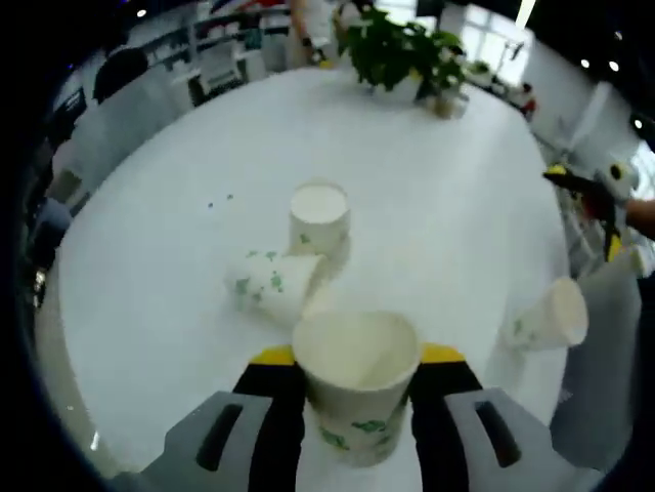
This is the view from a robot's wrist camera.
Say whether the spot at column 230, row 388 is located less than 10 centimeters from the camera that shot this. No.
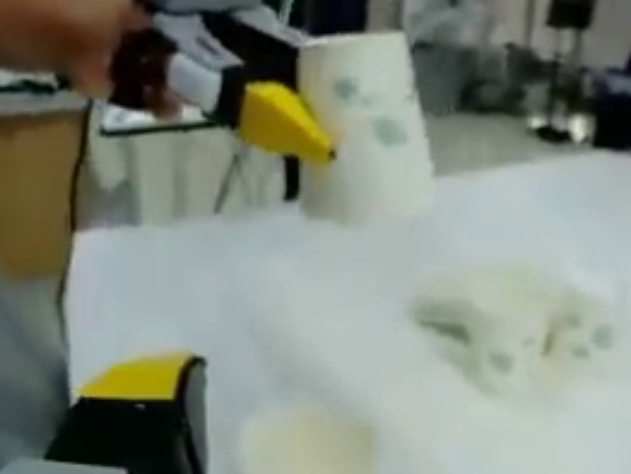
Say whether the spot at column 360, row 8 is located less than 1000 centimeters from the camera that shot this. Yes.
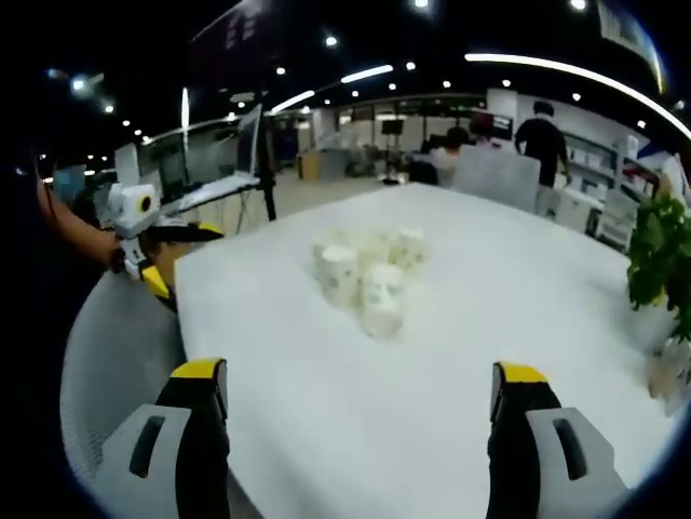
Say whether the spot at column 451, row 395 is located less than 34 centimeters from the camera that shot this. Yes.
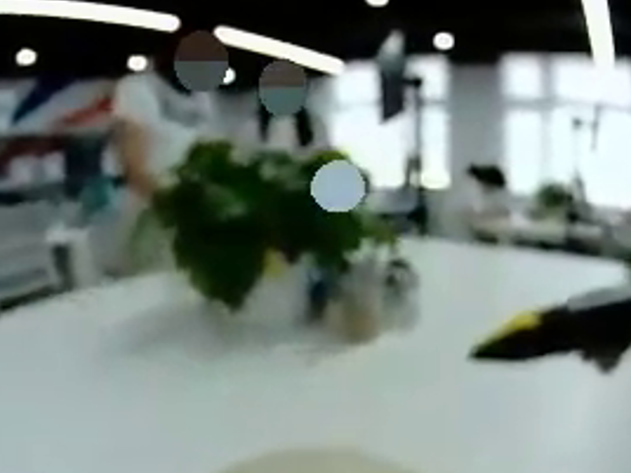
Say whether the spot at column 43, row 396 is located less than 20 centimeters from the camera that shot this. No.
